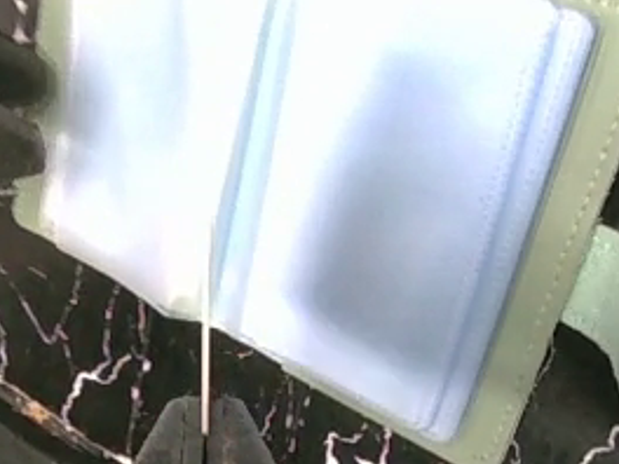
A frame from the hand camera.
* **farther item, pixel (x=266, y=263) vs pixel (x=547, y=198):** Pixel (x=266, y=263).
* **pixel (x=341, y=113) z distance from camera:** 20.5 cm.
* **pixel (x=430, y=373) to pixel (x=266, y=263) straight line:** 4.7 cm.
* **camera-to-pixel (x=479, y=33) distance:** 18.6 cm.
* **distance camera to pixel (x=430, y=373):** 20.5 cm.
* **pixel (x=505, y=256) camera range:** 19.1 cm.
